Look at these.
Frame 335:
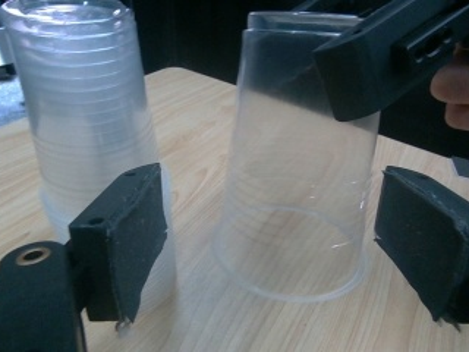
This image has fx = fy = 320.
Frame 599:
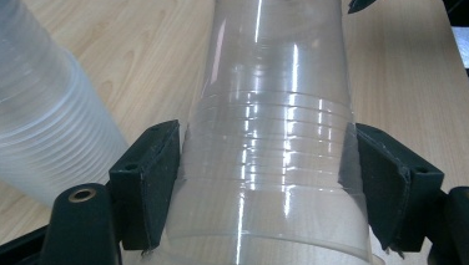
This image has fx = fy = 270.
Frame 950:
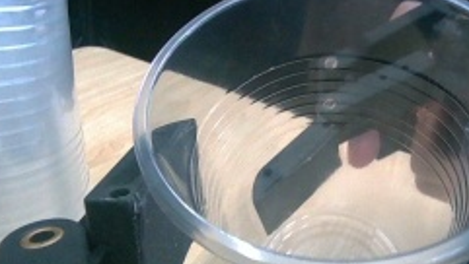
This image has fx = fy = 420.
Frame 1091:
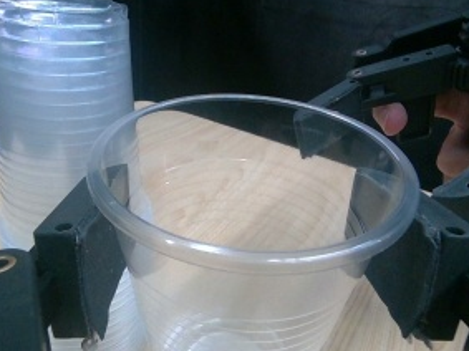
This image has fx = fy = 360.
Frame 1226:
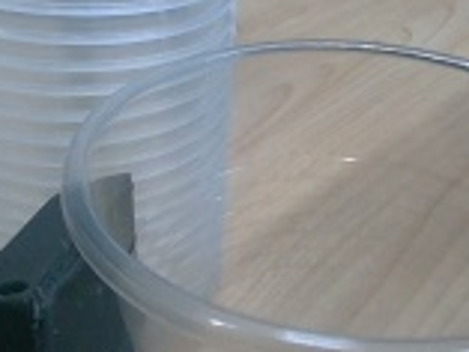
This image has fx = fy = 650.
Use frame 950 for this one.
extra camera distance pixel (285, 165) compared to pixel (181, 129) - 41 mm
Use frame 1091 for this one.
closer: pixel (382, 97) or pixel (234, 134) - Pixel (234, 134)
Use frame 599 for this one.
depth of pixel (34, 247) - 60 mm
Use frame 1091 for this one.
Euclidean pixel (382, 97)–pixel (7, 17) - 166 mm
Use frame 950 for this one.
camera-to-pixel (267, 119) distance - 131 mm
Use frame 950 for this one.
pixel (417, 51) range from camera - 104 mm
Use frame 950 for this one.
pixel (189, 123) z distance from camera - 95 mm
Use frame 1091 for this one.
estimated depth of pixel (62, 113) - 124 mm
